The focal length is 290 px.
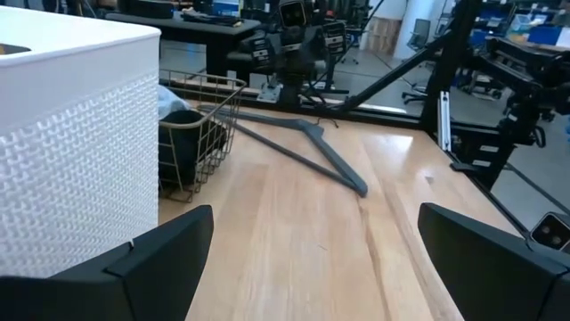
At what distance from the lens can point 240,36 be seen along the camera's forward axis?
1.067 meters

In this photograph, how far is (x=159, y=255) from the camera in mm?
71

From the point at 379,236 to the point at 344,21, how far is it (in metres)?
0.388

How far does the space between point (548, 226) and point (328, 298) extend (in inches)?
12.36

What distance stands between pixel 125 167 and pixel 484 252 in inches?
7.64

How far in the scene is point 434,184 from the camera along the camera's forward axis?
511 mm

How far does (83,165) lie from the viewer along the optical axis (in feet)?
0.477

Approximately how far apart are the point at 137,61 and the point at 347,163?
1.388 feet

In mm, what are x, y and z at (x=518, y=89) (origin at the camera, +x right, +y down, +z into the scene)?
(577, -184, 711)

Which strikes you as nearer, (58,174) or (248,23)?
(58,174)

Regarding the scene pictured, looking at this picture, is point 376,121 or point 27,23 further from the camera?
point 376,121

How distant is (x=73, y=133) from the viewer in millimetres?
134

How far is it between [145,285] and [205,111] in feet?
2.141

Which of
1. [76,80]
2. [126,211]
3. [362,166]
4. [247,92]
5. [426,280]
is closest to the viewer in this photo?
[76,80]

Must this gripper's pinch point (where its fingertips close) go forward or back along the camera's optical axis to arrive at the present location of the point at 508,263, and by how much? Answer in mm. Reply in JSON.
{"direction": "back", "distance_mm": 42}

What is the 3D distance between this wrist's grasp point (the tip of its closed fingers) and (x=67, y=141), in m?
0.117

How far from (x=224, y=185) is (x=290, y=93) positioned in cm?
38.2

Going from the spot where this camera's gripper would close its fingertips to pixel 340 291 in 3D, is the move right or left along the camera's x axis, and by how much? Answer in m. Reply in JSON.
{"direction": "right", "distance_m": 0.045}

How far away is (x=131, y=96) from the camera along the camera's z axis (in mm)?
176

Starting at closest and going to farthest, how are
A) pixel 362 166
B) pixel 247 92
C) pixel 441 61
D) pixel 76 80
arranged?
pixel 76 80, pixel 362 166, pixel 441 61, pixel 247 92

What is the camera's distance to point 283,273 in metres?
0.309

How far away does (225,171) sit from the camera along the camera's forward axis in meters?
0.469

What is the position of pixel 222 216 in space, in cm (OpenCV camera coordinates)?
(-8.5, 6.9, 37.6)

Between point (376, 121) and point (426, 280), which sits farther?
point (376, 121)

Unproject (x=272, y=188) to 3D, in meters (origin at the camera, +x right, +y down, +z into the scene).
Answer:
(-0.022, 0.038, 0.442)

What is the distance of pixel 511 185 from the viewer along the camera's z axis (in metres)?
2.542

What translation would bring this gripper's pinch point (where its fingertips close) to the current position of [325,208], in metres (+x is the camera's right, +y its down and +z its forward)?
(0.045, 0.045, 0.307)
